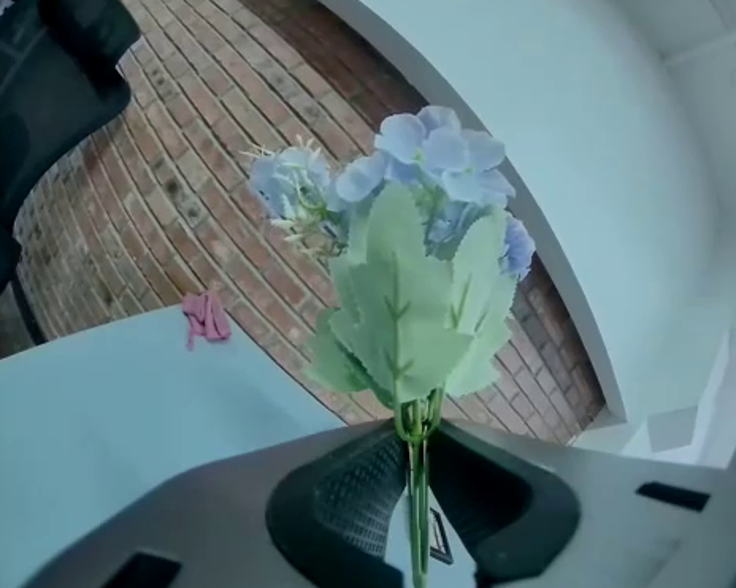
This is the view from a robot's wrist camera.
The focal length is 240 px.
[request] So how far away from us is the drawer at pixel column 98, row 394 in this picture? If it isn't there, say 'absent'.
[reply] absent
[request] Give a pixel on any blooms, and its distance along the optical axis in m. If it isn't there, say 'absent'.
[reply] column 457, row 164, 0.094 meters
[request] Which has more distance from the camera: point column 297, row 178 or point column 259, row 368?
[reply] point column 259, row 368
